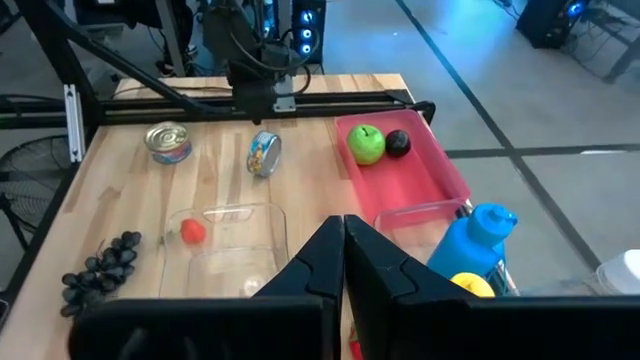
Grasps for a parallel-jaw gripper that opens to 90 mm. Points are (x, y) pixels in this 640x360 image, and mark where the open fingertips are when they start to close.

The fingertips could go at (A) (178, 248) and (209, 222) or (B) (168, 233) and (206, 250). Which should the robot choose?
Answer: A

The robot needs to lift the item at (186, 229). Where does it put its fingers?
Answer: [[177, 242], [211, 228]]

